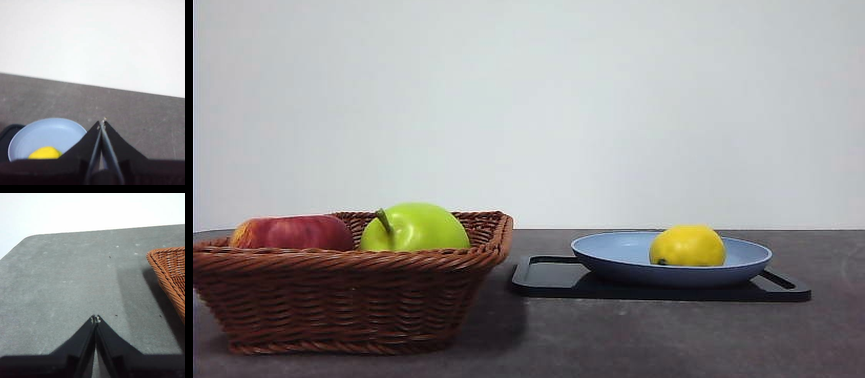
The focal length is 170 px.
Question: I'd like to know the distance between the lemon at pixel [45, 154] and the surface at [119, 140]. Report lengths in cm. A rough figure will do.
Answer: 33

Question: Straight-line distance, the surface at [108, 149] to the plate at pixel [48, 135]? Report lengths in cm. A rough figure will do.
Answer: 44

Question: What distance is the surface at [133, 144] from the camera at? Report lengths in cm. A rough figure will do.
Answer: 51

